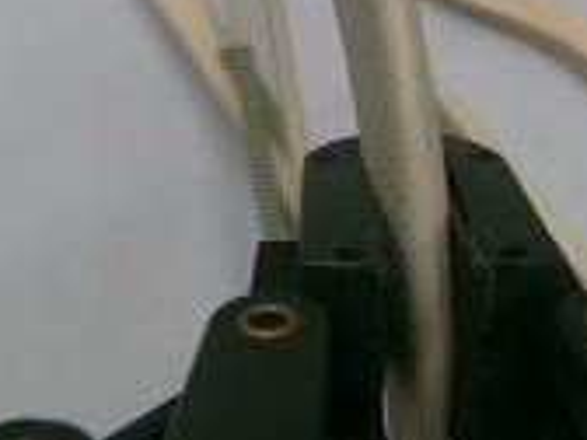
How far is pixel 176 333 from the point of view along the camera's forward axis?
20.8 cm

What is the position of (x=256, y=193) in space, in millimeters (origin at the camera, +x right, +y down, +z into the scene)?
(-11, -8, 225)

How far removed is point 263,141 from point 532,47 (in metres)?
0.096

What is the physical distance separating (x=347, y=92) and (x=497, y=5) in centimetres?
6.2

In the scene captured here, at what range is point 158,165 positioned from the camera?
0.756 feet

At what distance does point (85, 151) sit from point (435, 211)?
6.81 inches

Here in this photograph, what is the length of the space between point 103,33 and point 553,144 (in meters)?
0.151

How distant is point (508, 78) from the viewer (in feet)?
0.787

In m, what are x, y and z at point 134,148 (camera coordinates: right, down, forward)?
(-0.049, -0.022, 0.234)

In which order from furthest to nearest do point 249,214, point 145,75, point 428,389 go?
point 145,75 > point 249,214 > point 428,389

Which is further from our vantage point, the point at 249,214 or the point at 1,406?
the point at 249,214

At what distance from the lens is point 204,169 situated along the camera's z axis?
230 mm

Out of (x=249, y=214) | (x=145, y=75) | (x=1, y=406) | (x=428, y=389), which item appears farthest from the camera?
(x=145, y=75)

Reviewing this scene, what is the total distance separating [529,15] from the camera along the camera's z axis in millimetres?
247

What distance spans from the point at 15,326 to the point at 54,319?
0.010 metres

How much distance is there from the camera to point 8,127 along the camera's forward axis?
0.239m

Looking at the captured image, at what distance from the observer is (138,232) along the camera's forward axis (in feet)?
0.726

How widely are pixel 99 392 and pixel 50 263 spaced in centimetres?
4.0

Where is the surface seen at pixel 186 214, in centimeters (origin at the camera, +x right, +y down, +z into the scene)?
(-3.1, -0.2, 22.3)

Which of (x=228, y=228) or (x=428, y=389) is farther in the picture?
(x=228, y=228)

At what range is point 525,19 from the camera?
0.810 ft

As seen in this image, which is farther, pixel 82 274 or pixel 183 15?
pixel 183 15

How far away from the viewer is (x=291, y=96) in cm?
23.9
